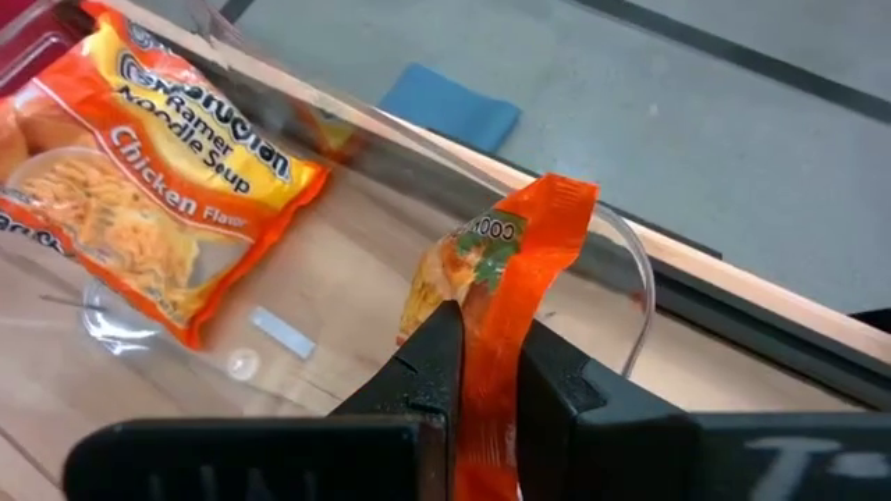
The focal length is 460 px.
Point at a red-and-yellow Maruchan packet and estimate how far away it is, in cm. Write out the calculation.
Position in the image: (153, 187)
Edges: (75, 256), (209, 82)
Span in pixels = sqrt((209 - 75)^2 + (256 - 82)^2) = 220 px
Actual span: about 9.9 cm
Depth = focal length * actual span / span in pixels = 460 * 9.9 / 220 = 20.7 cm
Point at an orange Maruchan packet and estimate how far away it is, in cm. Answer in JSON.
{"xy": [493, 265], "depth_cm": 9.4}
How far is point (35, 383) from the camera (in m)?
0.24
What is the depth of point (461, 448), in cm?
8.5
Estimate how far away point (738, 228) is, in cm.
114.4
